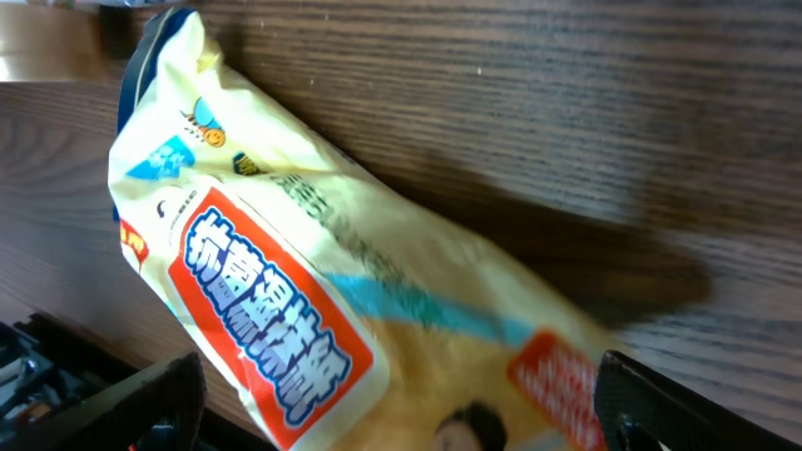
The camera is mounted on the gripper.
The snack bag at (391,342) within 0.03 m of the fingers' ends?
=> yes
